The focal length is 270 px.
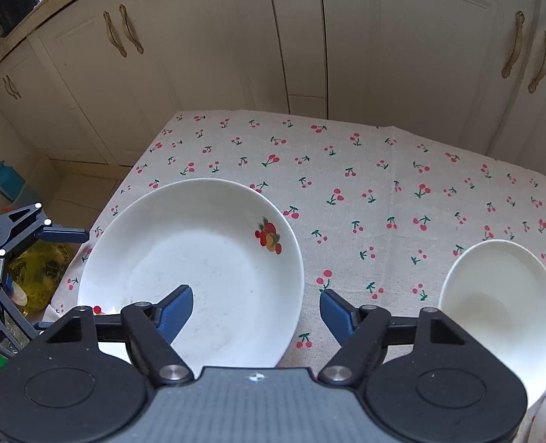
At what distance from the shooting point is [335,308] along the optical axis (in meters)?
0.109

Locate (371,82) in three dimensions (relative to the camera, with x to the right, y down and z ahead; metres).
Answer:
(0.192, -0.266, 0.463)

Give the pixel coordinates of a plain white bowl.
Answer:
(501, 308)

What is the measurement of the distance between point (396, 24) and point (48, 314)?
2.077 ft

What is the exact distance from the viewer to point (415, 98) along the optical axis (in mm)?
453

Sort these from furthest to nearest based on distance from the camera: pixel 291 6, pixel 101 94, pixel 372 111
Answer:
pixel 101 94, pixel 372 111, pixel 291 6

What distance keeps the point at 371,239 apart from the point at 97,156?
1.201 metres

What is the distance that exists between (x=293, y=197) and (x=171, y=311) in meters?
0.163

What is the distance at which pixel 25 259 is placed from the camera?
2.445 ft

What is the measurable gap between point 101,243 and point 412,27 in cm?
53.4

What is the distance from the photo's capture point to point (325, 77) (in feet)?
1.605

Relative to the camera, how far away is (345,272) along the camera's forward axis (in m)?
0.200

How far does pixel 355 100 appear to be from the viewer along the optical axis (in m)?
0.511

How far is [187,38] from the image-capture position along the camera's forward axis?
0.480m

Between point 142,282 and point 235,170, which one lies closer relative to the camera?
point 142,282

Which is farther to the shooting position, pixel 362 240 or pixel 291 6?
pixel 291 6

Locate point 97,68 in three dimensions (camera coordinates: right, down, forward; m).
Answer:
(-0.494, -0.448, 0.589)

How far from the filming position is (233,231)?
0.227 meters
